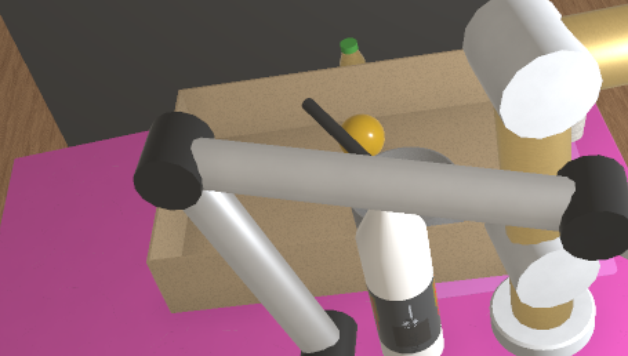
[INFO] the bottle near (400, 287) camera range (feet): 3.7
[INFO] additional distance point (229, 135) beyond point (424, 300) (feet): 1.7
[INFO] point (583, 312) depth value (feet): 4.0
